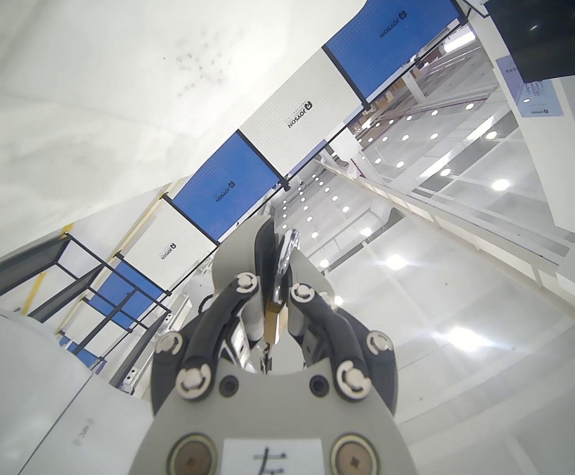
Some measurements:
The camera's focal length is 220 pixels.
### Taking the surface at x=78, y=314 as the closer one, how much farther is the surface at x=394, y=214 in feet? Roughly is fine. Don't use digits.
Seventeen feet

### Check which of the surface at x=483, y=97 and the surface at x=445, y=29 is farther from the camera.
The surface at x=483, y=97

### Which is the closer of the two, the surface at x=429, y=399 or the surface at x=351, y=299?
The surface at x=429, y=399

